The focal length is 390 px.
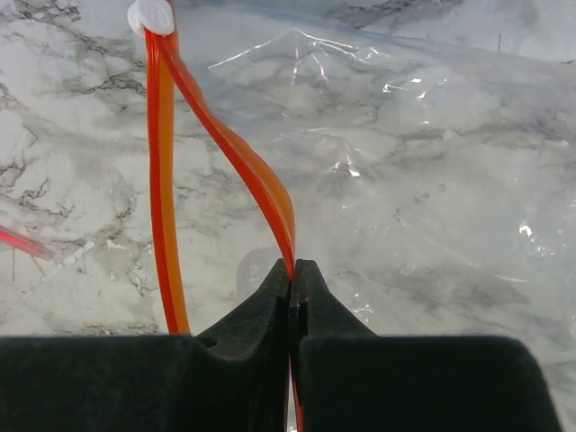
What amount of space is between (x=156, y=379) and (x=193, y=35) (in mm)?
312

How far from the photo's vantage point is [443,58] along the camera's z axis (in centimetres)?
26.2

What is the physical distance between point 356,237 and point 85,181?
0.226 m

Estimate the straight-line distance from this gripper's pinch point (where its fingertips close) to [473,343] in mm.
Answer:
118

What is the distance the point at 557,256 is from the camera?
0.838ft

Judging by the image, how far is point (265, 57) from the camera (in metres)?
0.289

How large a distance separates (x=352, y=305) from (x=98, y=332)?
0.217 m

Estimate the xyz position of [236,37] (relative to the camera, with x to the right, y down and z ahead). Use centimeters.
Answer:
(-3.8, -13.3, 29.2)

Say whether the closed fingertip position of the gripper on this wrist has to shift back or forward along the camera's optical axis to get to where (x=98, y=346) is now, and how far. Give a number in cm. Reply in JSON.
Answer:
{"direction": "back", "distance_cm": 11.5}

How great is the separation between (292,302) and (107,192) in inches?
10.73

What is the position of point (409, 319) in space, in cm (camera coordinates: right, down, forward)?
(8.9, 7.6, 28.1)

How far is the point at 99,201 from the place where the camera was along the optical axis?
329 millimetres

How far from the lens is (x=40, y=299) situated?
0.350 metres

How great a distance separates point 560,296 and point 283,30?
27.3cm

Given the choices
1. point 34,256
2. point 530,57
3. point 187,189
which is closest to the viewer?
point 530,57

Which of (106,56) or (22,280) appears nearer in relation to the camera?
(106,56)

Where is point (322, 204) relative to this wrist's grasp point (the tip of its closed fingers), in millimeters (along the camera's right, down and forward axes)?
(23, -28, 139)

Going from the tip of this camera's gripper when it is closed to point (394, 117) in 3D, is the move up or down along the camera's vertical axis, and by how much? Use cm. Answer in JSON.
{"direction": "up", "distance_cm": 8.9}

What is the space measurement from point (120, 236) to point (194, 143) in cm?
10.0

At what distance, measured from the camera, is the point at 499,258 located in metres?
0.264

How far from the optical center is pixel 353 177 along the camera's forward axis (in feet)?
0.925

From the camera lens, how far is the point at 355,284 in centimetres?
28.8

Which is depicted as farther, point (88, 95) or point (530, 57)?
point (88, 95)

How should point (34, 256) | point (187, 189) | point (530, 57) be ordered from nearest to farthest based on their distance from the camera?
1. point (530, 57)
2. point (187, 189)
3. point (34, 256)

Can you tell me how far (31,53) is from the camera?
331 mm

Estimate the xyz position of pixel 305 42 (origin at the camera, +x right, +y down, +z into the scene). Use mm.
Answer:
(13, -125, 281)

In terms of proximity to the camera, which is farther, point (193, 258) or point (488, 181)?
point (193, 258)
